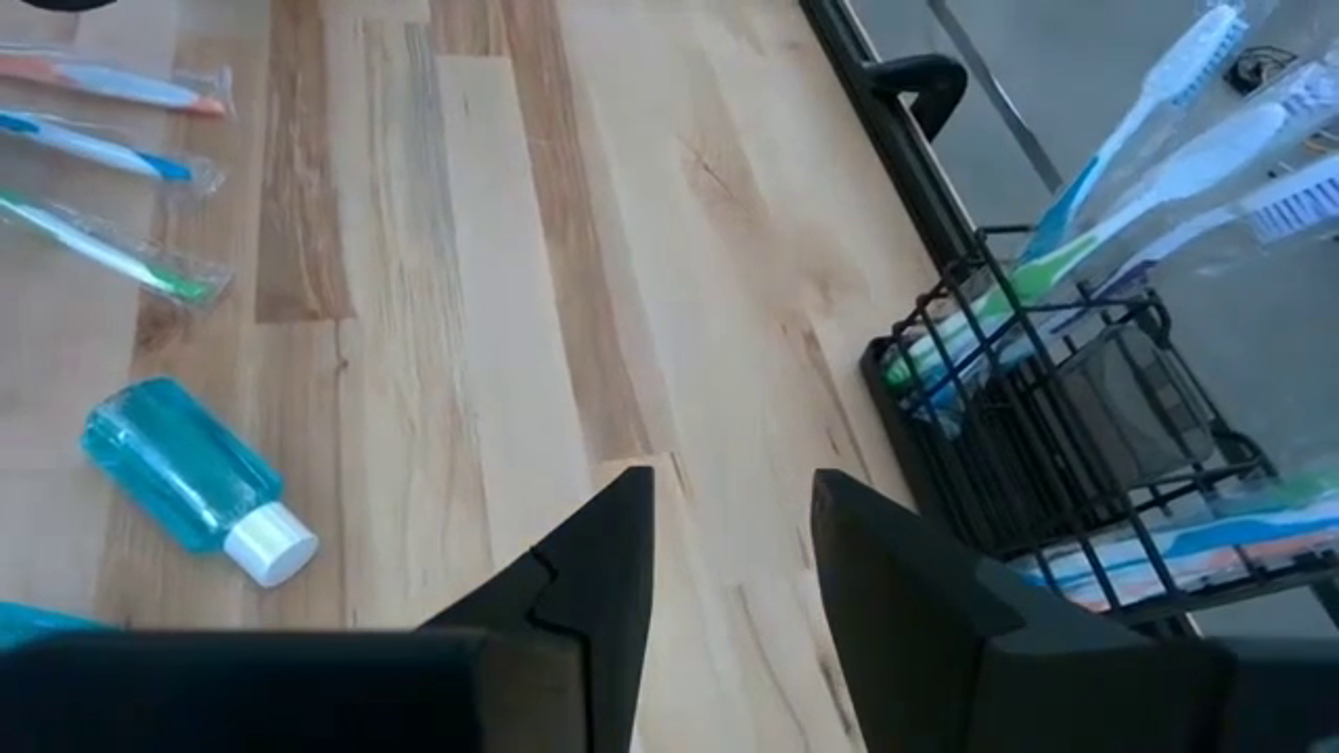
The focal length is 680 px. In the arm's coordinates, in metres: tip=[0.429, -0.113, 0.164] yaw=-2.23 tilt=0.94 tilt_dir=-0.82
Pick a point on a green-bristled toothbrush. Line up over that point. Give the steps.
Green-bristled toothbrush: pixel (193, 289)
Spot straight below the gripper: (594, 671)
Error right in the picture ≈ -0.185 m
Error up in the picture ≈ 0.145 m
Picture right, in the arm's axes = (cos(yaw), sin(yaw)) = (cos(-2.23), sin(-2.23)) = (-0.612, -0.790)
Picture up, in the arm's axes = (-sin(yaw), cos(yaw)) = (0.790, -0.612)
Move = error right × picture right + error up × picture up = -0.185 × (-0.612, -0.790) + 0.145 × (0.790, -0.612) = (0.228, 0.057) m
Target = tip + move = (0.429, -0.113) + (0.228, 0.057) = (0.657, -0.056) m
Distance to move = √(0.228² + 0.057²) = 0.235 m
Lined up before the move (within 0.02 m)? 0.235 ≥ 0.02, so no
